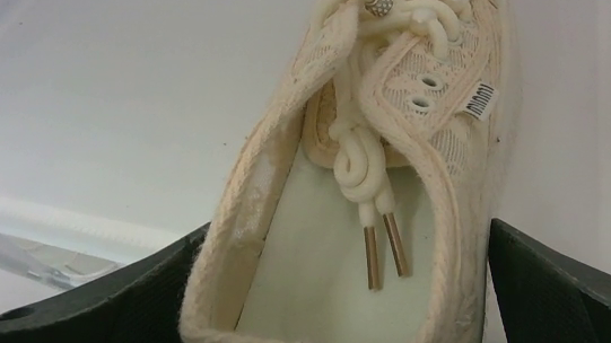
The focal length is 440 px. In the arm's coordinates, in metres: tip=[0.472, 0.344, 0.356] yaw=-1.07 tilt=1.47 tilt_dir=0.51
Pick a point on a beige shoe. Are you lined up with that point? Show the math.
Beige shoe: at (374, 191)
Where the gripper would land if it went straight down: (353, 230)
Error right in the image ≈ 0.010 m
Error up in the image ≈ -0.001 m
Image right, in the arm's axes = (cos(yaw), sin(yaw)) = (cos(-1.07), sin(-1.07)) = (0.480, -0.877)
Image up, in the arm's axes = (-sin(yaw), cos(yaw)) = (0.877, 0.480)
Move = error right × image right + error up × image up = 0.010 × (0.480, -0.877) + (-0.001) × (0.877, 0.480) = (0.004, -0.009) m
New position = tip + move = (0.472, 0.344) + (0.004, -0.009) = (0.476, 0.335) m
Length of the move = √(0.004² + (-0.009)²) = 0.010 m
Lined up (within 0.02 m)? 0.010 < 0.02, so yes
